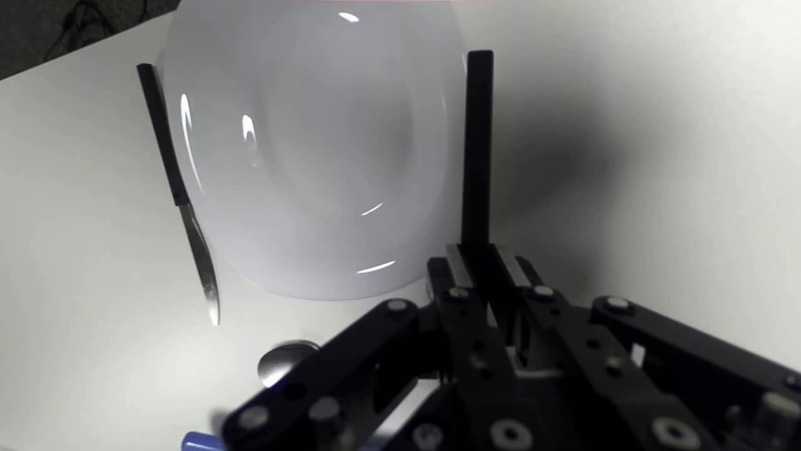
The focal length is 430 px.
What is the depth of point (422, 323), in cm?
12.1
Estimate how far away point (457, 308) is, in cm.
11.5
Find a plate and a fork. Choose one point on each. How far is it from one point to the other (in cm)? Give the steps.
Plate: at (325, 144), depth ≈ 28.8 cm
Fork: at (478, 150), depth ≈ 16.3 cm
Difference across the image ≈ 8.2 cm
Depth difference = 28.8 − 16.3 = 12.5 cm
Distance = √(difference across the image² + depth difference²) = √(8.2² + 12.5²) = 14.9 cm
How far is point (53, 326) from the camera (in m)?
0.498
